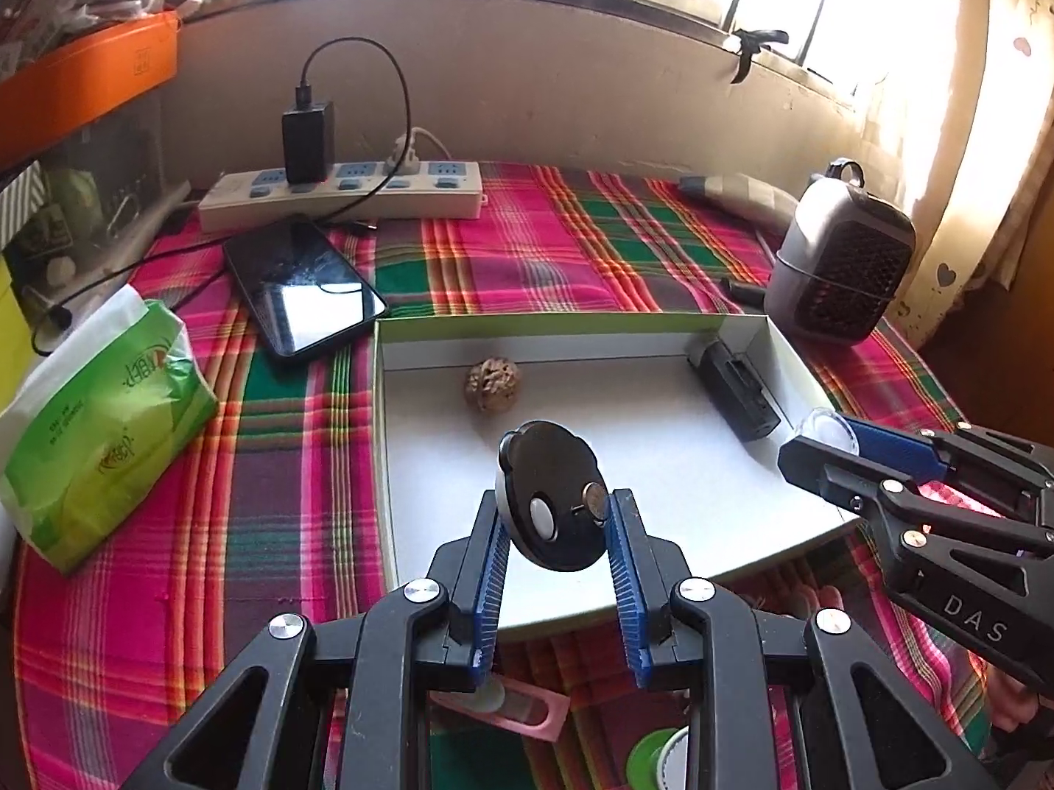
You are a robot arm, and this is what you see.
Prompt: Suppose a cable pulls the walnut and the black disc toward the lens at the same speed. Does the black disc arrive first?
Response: Yes.

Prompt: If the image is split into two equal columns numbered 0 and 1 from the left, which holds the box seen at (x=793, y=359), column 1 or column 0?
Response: Column 1.

